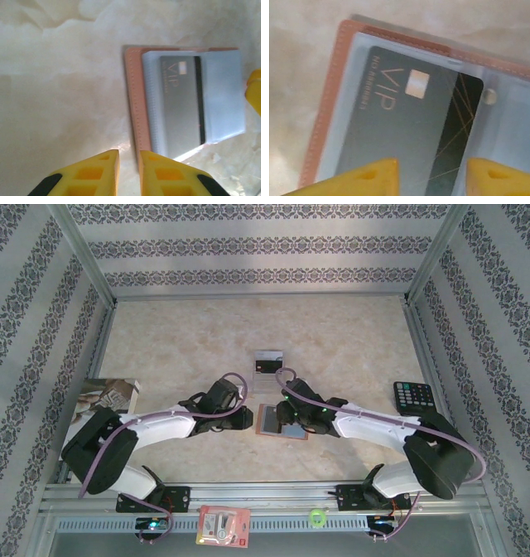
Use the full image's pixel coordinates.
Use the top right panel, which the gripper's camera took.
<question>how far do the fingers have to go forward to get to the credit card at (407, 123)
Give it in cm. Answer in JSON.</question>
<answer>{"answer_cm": 4.4}</answer>
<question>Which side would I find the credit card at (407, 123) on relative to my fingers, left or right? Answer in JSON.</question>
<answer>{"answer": "left"}</answer>
